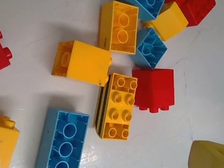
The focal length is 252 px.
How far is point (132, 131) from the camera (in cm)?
27.8
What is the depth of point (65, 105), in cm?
23.6
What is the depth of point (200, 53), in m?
0.34
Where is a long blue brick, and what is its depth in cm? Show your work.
Position in the image: (63, 147)
Edges: (39, 146), (82, 155)
Span in pixels = sqrt((82 - 39)**2 + (155 - 146)**2) = 44 px
Physical span ~ 3.8 cm
Depth = focal length * physical span / span in pixels = 252 * 3.8 / 44 = 21.8 cm
